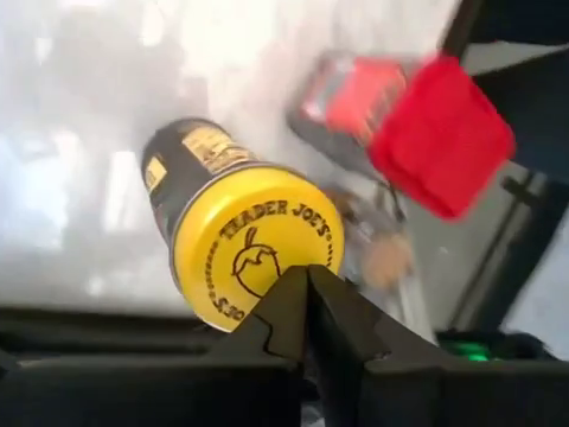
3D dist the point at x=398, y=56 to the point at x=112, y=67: 146 millimetres
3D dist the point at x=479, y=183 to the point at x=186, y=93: 134 millimetres
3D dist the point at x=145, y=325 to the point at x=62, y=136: 107 millimetres
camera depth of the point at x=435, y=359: 55 millimetres
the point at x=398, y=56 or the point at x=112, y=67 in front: the point at x=112, y=67
